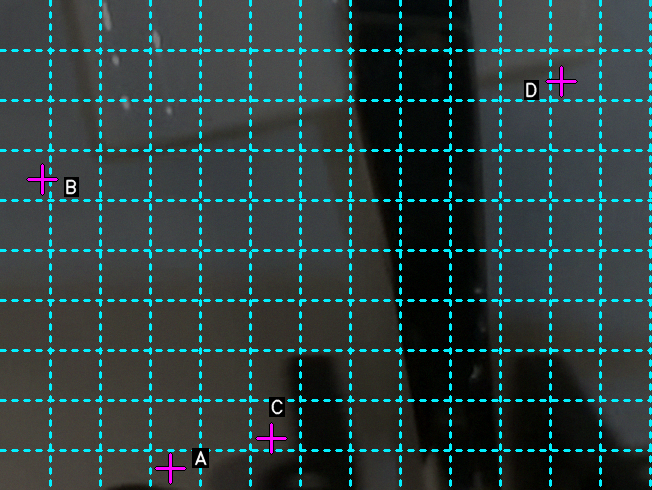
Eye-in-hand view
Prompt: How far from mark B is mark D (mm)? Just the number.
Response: 79

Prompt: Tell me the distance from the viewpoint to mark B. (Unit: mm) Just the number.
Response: 211

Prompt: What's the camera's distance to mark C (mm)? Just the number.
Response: 213

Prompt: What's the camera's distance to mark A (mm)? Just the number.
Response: 214

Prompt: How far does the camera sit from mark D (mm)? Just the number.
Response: 207

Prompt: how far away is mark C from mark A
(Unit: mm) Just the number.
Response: 16

